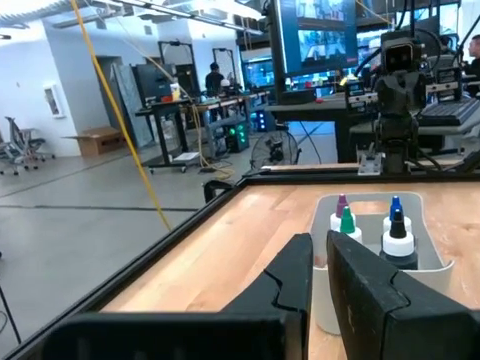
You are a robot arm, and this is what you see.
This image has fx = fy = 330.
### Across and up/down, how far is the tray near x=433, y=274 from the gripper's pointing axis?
Right: 11.3 cm; down: 10.8 cm.

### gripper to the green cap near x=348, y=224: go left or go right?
right

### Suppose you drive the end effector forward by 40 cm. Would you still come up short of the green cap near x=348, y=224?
No.

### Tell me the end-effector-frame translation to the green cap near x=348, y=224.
Right: 4.9 cm; down: 8.5 cm; forward: 17.8 cm.

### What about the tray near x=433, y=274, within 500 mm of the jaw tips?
Yes.

